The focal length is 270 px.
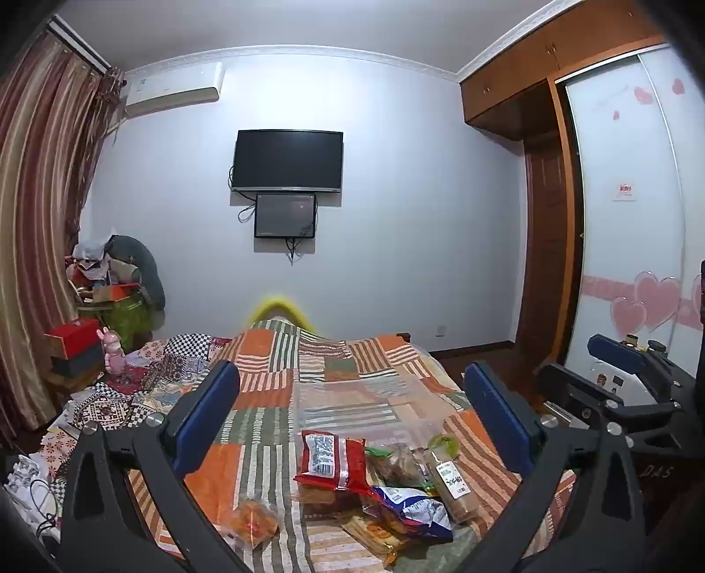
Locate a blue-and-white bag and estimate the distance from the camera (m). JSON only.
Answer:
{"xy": [414, 511], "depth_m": 0.206}

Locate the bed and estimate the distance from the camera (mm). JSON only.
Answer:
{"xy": [265, 384], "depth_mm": 740}

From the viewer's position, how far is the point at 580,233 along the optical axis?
1.027 meters

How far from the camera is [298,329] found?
114.6 cm

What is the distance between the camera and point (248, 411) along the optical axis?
504 millimetres

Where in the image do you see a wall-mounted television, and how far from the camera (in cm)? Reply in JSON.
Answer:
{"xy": [287, 161], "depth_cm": 159.6}

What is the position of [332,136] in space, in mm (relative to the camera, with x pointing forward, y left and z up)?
(1630, 143, 998)

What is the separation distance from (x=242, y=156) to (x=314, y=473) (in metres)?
1.787

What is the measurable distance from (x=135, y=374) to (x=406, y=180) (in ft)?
6.580

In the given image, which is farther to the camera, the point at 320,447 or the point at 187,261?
the point at 187,261

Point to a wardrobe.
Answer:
(573, 132)

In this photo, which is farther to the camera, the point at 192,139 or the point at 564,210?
the point at 564,210

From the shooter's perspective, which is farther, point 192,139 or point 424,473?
point 192,139

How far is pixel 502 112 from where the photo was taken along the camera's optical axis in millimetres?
1523

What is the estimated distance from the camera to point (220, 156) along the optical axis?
60.76 inches

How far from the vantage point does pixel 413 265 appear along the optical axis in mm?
1968

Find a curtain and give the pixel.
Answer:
(40,199)

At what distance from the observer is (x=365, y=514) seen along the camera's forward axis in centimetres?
23.9

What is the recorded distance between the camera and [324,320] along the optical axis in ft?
6.221

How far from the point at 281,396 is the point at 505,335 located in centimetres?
237.4

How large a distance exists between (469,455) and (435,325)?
5.910ft

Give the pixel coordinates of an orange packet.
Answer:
(251, 522)

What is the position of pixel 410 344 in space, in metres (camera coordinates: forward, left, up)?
(0.994, -0.215, -0.225)
